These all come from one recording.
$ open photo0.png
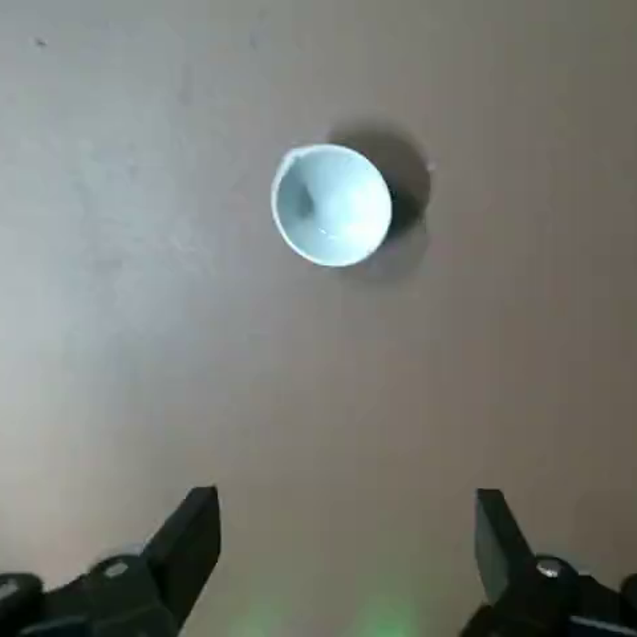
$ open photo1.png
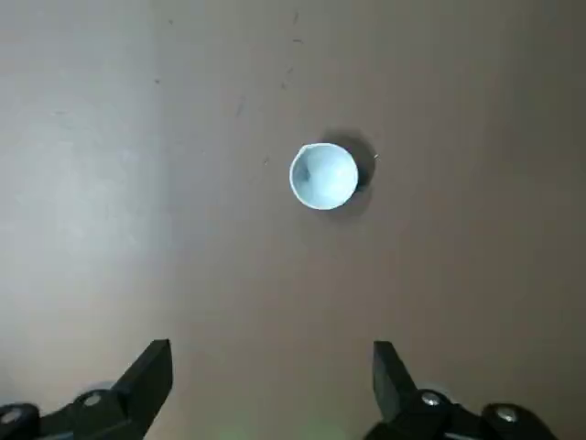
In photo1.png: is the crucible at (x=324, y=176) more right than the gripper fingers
Yes.

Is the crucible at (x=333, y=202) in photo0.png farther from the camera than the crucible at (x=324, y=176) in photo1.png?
No.

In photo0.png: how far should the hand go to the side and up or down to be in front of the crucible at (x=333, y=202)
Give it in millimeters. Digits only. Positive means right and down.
[-18, -105]

